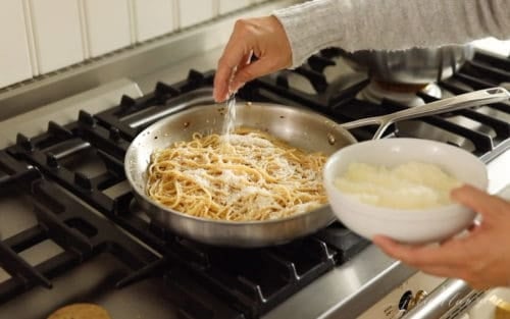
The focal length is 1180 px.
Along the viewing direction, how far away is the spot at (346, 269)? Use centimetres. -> 127.3 cm.
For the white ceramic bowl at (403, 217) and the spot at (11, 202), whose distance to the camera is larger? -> The spot at (11, 202).
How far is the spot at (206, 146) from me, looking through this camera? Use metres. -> 1.457 m.
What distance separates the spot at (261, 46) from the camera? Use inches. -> 55.5 in.
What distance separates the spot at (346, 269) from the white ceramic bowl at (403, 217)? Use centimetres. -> 17.2 cm.
